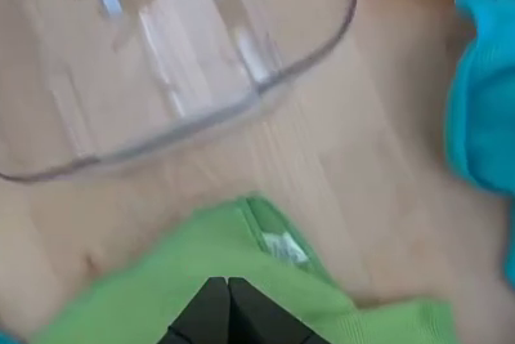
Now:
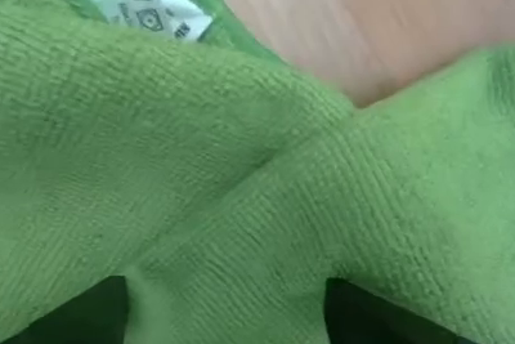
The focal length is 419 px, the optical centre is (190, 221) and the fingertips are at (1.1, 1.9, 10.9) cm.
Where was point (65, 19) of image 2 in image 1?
[256, 252]
